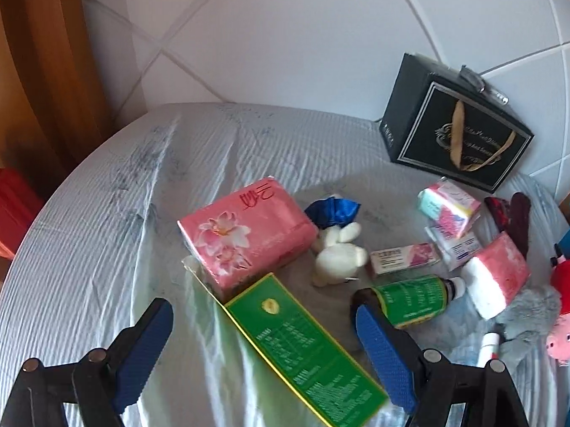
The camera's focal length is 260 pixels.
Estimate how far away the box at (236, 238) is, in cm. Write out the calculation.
Real span ≈ 11.4 cm
Opposite edges: (200, 261), (295, 203)
Apparent span = √((295 - 200)² + (261 - 203)²) = 111 px
Depth = focal length · real span / apparent span = 260 · 11.4 / 111 = 26.7 cm
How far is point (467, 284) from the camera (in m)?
0.268
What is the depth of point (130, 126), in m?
0.451
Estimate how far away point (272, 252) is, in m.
0.249
